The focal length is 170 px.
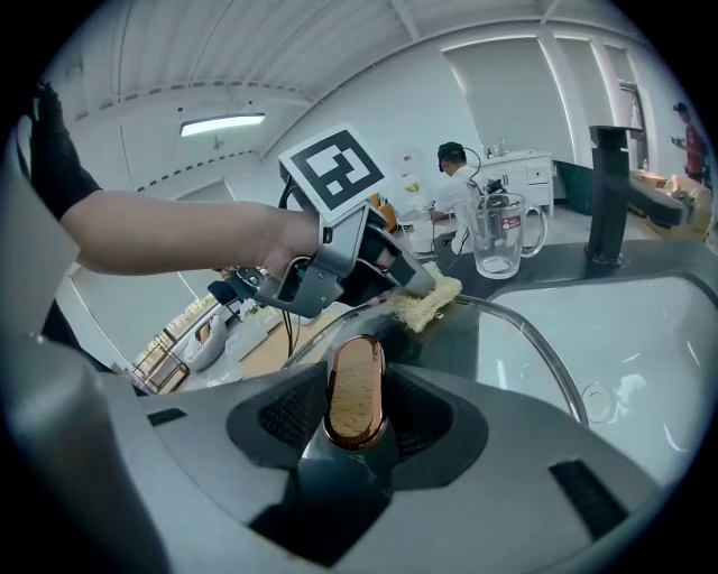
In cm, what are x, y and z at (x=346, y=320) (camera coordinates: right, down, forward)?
(-1.9, 5.4, 24.9)

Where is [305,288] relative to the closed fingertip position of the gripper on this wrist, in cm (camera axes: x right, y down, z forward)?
(-3.8, -4.9, 3.3)

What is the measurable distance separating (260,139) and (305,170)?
4.33 meters

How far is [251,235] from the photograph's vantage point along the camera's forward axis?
0.401ft

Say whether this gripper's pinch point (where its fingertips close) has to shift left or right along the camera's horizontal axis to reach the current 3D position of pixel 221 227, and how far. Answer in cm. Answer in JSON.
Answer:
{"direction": "left", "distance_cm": 10.4}

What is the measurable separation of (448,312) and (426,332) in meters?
0.04

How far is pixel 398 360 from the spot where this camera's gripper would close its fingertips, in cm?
8.2

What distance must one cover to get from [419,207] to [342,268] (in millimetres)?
2086

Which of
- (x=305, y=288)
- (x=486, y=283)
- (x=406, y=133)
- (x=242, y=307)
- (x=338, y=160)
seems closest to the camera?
(x=338, y=160)

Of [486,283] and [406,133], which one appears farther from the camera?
[406,133]

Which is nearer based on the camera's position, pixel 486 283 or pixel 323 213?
pixel 323 213

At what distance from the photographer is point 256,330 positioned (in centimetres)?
89.0

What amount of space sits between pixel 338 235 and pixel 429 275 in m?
0.11

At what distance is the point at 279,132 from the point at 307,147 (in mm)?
4032

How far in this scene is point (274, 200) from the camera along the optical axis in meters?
3.45

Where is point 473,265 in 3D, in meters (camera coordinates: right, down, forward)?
(0.188, -0.030, 0.244)

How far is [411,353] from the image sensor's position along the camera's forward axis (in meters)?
0.17

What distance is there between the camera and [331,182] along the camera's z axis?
4.25 inches

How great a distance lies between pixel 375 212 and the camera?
0.12 metres

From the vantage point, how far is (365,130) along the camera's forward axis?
2.11 meters

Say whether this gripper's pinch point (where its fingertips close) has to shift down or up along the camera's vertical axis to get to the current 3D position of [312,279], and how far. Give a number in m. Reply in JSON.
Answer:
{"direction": "up", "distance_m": 0.056}

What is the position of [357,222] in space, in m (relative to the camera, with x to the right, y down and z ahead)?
(-0.001, -0.044, 0.119)

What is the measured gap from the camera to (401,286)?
0.16 metres

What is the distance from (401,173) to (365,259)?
264.8 centimetres

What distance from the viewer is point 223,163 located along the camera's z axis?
252.3 cm

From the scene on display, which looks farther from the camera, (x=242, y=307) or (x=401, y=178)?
(x=401, y=178)

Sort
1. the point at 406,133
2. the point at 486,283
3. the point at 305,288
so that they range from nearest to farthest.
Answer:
1. the point at 305,288
2. the point at 486,283
3. the point at 406,133
